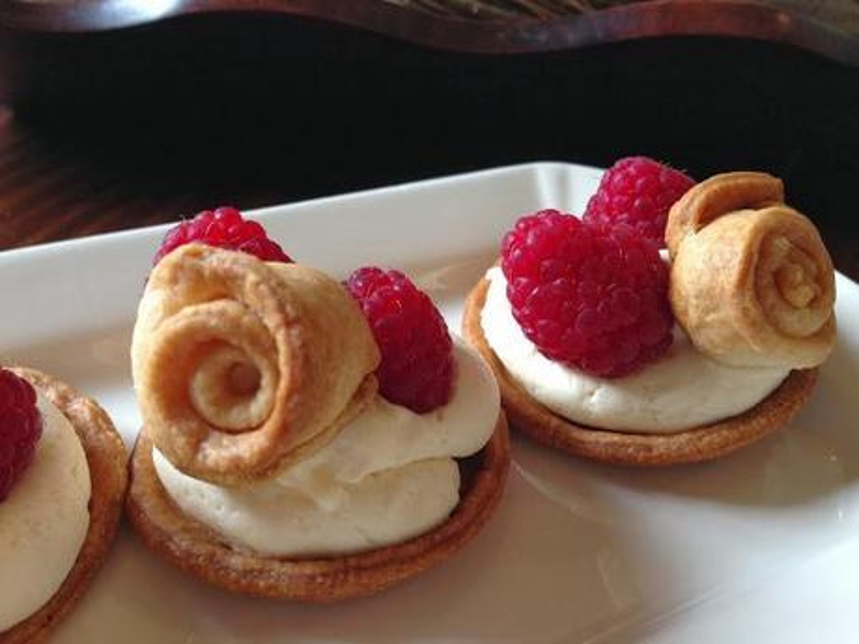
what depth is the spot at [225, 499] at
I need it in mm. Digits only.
211

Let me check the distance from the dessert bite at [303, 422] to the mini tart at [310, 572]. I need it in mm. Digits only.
23

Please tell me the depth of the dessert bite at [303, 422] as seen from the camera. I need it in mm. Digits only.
199

